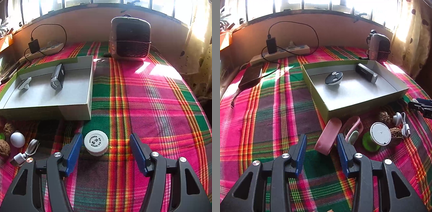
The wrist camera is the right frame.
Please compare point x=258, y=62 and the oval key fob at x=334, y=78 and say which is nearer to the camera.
oval key fob at x=334, y=78
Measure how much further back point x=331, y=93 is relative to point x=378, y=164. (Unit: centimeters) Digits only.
13.3
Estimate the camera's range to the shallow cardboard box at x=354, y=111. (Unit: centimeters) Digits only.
14.7
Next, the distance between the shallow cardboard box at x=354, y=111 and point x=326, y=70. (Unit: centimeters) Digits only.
14.6
